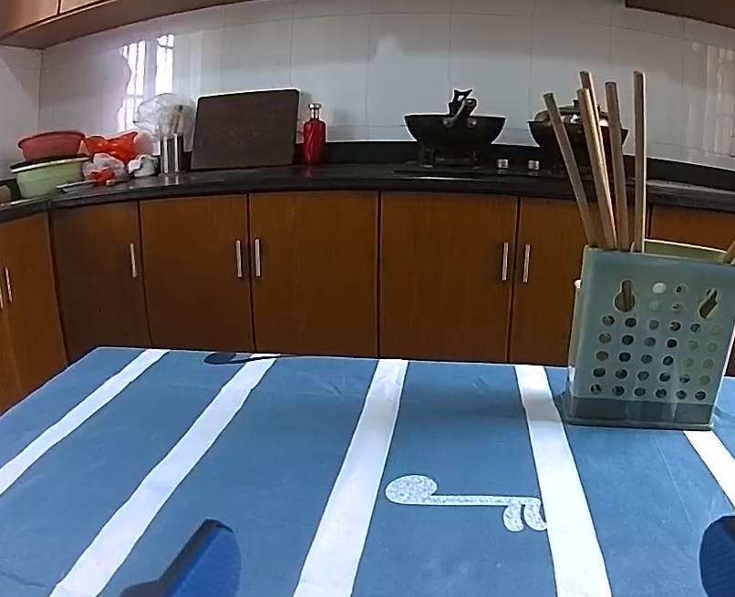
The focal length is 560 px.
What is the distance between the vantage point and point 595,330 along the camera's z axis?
15.43 inches

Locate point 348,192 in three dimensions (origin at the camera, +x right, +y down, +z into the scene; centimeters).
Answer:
(-5.6, -28.9, 152.2)

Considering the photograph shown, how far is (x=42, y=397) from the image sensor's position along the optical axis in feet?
1.556

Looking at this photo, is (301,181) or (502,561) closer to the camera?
(502,561)

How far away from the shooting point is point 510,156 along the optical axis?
5.685 feet

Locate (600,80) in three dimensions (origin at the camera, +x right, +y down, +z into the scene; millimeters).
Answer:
(817, -835, 1841)

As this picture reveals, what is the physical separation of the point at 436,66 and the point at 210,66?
2.932 ft

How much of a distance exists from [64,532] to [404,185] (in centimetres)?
131.7

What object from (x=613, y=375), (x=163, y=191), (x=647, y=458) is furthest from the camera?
(x=163, y=191)

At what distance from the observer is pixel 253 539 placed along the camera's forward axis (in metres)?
0.291

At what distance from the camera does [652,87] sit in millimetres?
1807

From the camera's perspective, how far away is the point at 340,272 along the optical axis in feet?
5.189

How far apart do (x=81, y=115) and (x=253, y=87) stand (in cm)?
85.6

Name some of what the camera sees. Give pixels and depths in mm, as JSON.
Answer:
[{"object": "pale green perforated utensil holder", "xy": [653, 343], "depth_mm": 384}, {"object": "wok", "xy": [454, 126], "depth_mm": 1575}]

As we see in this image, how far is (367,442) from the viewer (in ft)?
1.295

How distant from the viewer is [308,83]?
202.3 centimetres

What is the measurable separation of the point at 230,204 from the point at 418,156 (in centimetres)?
76.0

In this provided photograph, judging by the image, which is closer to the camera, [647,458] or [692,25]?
[647,458]
